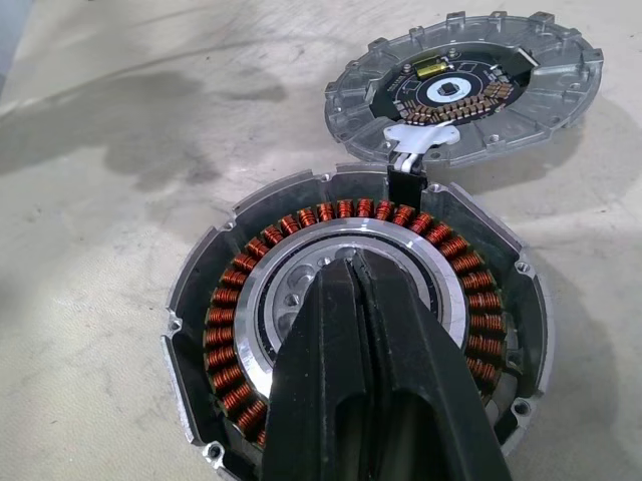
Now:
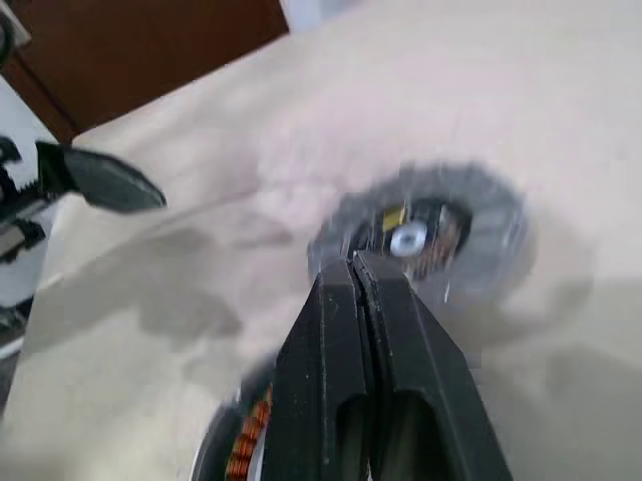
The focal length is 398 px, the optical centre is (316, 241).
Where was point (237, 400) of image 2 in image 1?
[230, 228]
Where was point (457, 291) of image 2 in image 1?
[511, 136]
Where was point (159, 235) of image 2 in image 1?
[140, 76]
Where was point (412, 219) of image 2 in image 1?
[456, 70]
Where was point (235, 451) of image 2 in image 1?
[224, 278]
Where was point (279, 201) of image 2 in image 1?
[286, 56]
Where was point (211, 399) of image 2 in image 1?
[191, 240]
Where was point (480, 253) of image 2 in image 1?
[541, 103]
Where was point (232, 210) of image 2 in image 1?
[229, 59]
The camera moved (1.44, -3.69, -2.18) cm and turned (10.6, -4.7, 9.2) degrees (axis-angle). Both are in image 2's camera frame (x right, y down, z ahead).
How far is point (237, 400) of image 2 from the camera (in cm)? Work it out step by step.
Same point in image 1: (230, 228)
Lens distortion: small
Without the rotation = (230, 228) rotated by (-10.6, 4.7, -9.2) degrees = (268, 313)
Disparity in y = 313 - 400 = -87 px
Pixels from centre = 313 - 241 = 72 px
Depth = (focal length * move down - pixels from centre * move ahead) / disparity = (398 * (-3.69) - 72 * (-2.18)) / (-87) = (-1468.62 - (-156.96)) / (-87) = -1311.66 / (-87) = 15.1 cm
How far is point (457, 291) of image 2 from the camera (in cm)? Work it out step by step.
Same point in image 1: (511, 136)
Lens distortion: small
Without the rotation = (511, 136) rotated by (-10.6, 4.7, -9.2) degrees = (531, 177)
Disparity in y = 177 - 291 = -114 px
Pixels from centre = 177 - 241 = -64 px
Depth = (focal length * move down - pixels from centre * move ahead) / disparity = (398 * (-3.69) - (-64) * (-2.18)) / (-114) = (-1468.62 - 139.52) / (-114) = -1608.14 / (-114) = 14.1 cm
